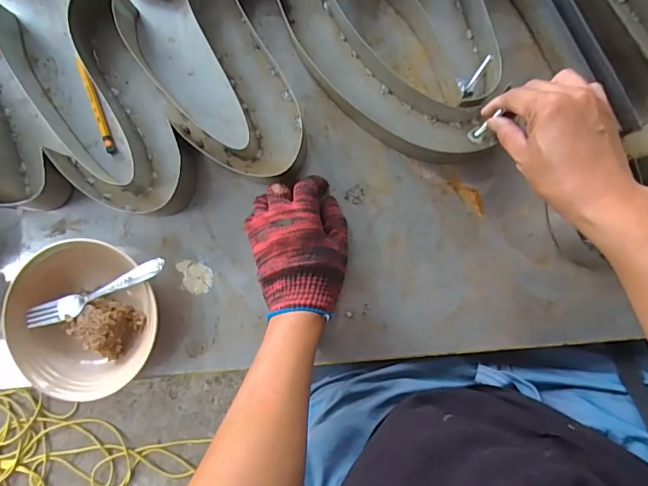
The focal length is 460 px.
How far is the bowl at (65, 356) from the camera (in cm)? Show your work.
Endpoints: (79, 238), (79, 403)
Real size ~ 18.1 cm
Size in pixels = 403 - 238 = 165 px
Distance from the camera = focal length * real size / size in pixels = 460 * 18.1 / 165 = 50.5 cm
